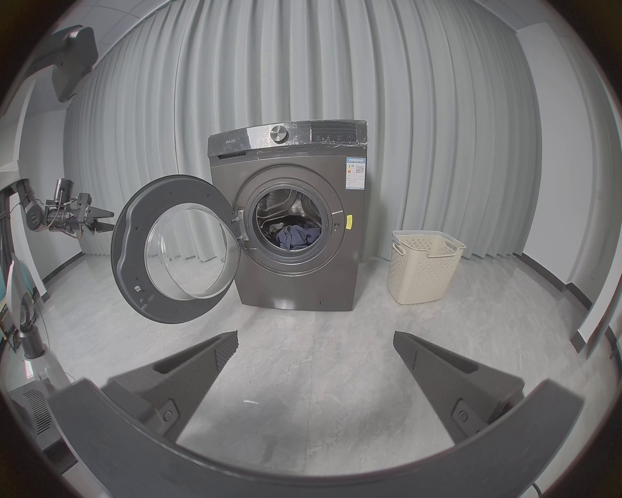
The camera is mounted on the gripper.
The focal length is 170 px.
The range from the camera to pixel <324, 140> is 49.2 cm.
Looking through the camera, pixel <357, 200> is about 58.1 cm away.
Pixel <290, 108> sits 89.5 cm from the camera.
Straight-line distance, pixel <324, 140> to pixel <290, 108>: 71.1 cm.
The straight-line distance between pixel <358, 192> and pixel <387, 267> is 82.5 cm.
